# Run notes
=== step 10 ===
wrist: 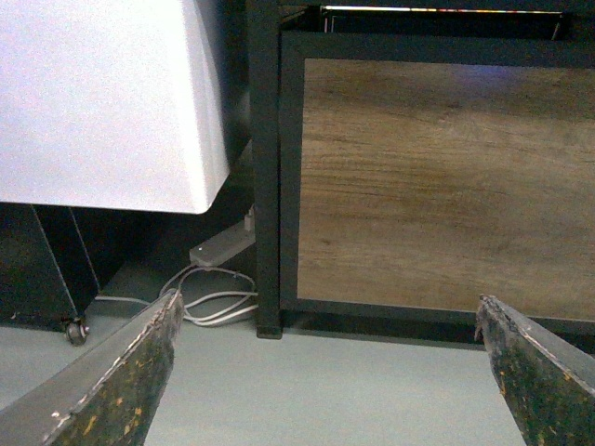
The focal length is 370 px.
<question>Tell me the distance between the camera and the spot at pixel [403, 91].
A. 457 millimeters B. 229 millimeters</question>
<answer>A</answer>
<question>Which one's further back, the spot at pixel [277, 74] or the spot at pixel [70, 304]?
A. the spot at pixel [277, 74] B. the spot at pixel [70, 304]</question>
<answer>B</answer>
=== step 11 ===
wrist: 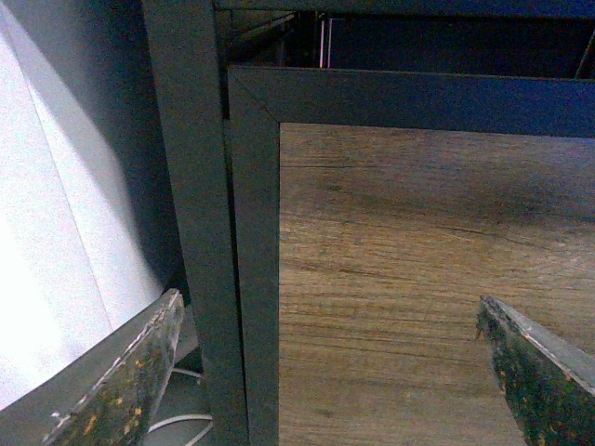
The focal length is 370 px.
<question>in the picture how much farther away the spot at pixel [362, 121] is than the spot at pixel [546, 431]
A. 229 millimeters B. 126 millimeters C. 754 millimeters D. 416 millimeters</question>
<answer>B</answer>
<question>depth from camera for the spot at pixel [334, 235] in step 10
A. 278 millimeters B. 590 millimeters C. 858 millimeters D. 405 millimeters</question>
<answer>B</answer>
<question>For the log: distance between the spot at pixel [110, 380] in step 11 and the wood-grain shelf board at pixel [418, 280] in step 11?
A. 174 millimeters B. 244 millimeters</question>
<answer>B</answer>
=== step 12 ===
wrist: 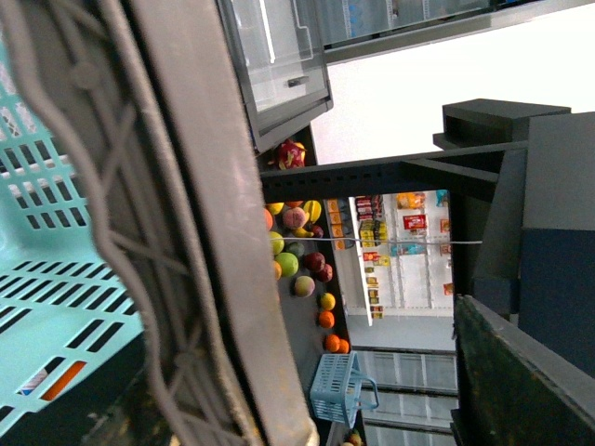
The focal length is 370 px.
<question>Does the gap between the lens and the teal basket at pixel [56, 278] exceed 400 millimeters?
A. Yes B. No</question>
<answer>B</answer>
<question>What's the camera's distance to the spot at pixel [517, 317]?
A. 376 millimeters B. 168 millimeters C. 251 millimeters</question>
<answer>C</answer>
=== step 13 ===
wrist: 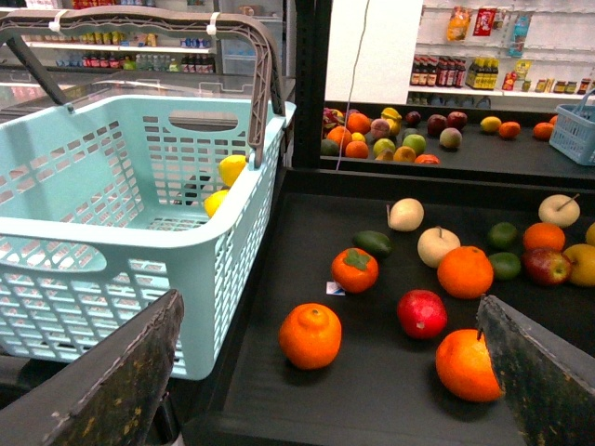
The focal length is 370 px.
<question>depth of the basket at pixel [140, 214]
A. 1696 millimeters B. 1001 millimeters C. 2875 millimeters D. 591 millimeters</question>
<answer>D</answer>
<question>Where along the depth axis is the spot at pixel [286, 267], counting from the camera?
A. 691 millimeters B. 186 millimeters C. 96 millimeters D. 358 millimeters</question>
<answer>A</answer>
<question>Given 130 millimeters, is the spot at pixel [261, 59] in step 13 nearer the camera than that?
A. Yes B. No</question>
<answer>B</answer>
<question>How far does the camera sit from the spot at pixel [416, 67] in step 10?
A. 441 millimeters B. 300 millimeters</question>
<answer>A</answer>
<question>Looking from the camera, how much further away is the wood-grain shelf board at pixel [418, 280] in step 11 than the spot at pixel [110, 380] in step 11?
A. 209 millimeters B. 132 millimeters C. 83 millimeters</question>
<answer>A</answer>
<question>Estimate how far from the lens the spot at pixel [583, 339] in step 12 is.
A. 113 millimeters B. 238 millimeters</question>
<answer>B</answer>
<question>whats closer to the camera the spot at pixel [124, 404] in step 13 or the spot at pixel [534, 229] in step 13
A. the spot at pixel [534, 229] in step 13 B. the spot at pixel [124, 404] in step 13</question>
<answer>B</answer>
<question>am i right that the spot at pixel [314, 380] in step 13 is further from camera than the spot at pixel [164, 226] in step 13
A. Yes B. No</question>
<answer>B</answer>
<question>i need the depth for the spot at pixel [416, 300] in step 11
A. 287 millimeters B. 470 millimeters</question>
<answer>A</answer>
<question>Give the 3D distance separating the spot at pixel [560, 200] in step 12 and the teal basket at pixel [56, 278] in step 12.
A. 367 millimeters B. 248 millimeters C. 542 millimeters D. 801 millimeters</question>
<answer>A</answer>
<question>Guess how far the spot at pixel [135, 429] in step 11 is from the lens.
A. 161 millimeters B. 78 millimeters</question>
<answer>B</answer>
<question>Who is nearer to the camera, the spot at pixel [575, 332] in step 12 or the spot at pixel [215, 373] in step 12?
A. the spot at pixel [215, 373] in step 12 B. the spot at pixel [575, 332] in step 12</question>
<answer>A</answer>
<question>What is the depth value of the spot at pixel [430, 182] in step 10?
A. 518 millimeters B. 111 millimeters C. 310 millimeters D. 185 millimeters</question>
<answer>A</answer>
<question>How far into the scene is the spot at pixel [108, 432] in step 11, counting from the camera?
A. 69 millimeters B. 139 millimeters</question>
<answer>A</answer>
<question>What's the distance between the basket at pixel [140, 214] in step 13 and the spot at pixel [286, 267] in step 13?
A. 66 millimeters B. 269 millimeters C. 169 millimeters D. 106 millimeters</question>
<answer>B</answer>
